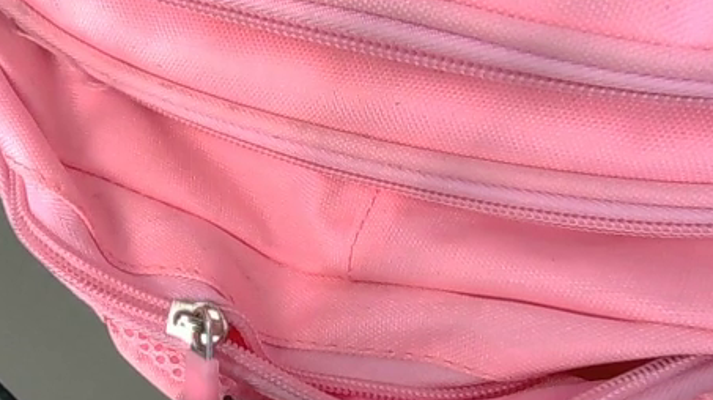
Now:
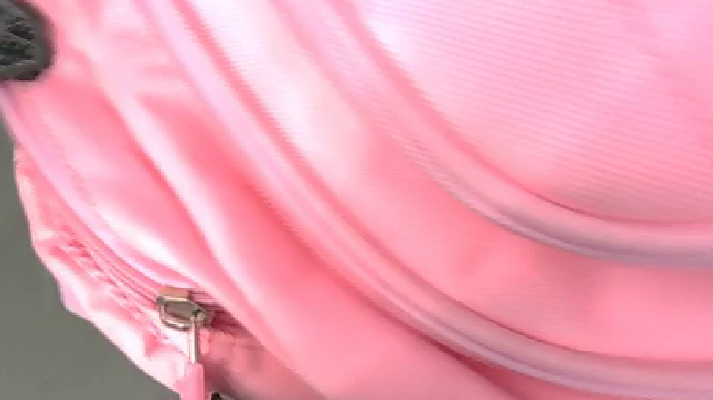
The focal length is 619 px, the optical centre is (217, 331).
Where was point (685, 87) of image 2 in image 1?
out of view
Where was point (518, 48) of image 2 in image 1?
out of view
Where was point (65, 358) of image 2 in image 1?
out of view
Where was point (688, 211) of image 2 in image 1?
out of view
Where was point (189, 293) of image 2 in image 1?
moved
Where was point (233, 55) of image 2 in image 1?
out of view
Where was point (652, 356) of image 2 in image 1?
out of view
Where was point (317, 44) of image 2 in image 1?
out of view
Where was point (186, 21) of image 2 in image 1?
out of view
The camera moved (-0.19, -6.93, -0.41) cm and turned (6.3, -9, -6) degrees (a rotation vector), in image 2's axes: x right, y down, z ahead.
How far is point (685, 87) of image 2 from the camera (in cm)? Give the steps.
Same point in image 1: out of view, so can't triangulate
Estimated depth ≈ 9.8 cm
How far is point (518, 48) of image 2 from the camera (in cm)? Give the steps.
Same point in image 1: out of view, so can't triangulate
Estimated depth ≈ 10.6 cm
